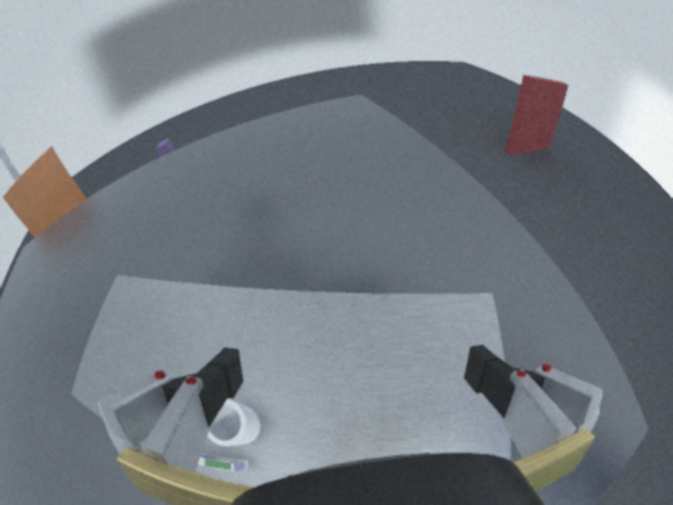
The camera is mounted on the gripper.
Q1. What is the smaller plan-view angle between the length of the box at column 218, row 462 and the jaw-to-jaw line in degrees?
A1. 5

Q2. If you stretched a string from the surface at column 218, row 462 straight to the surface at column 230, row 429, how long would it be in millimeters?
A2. 41

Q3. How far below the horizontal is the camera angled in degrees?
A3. 51

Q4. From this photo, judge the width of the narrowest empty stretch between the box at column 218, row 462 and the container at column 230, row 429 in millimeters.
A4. 16

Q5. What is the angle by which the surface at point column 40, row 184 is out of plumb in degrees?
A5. 0

